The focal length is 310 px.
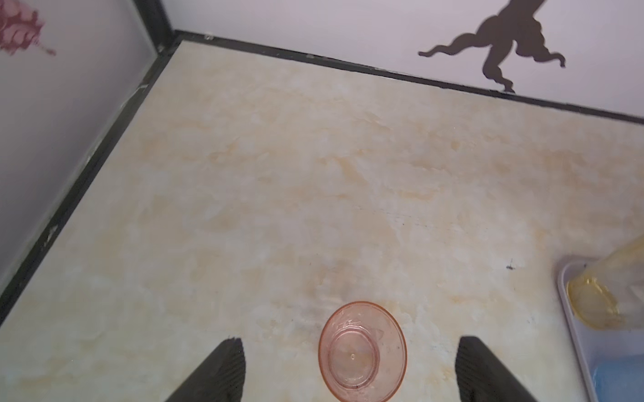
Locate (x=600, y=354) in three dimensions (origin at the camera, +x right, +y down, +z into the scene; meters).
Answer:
(0.312, 0.160, 0.323)

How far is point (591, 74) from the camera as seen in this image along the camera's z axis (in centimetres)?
48.9

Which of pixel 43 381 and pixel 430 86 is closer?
pixel 43 381

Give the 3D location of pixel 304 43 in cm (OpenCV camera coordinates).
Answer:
(-3.0, -26.9, 54.3)

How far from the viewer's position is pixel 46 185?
42.8cm

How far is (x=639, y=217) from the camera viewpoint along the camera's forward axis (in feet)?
1.330

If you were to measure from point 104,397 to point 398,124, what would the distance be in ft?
1.486

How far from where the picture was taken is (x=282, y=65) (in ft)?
1.701

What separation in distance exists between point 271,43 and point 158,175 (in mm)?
303

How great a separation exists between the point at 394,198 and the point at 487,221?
0.128 m

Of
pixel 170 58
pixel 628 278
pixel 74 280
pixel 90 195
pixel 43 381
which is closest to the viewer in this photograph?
pixel 628 278

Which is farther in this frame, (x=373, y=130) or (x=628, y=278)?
(x=373, y=130)

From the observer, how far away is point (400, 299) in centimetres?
34.9

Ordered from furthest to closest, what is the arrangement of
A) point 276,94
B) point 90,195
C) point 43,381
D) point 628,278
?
point 276,94, point 90,195, point 43,381, point 628,278

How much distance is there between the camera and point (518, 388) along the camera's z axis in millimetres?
69

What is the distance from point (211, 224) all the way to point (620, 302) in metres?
0.443

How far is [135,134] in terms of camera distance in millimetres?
441

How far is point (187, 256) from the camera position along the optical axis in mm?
367

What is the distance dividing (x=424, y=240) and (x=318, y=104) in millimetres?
253

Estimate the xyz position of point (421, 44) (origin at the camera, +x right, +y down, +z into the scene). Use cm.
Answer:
(17.4, -25.5, 50.4)

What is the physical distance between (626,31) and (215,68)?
66.1cm

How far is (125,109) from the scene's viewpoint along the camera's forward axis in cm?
51.2

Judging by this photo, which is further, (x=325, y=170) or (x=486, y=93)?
(x=486, y=93)
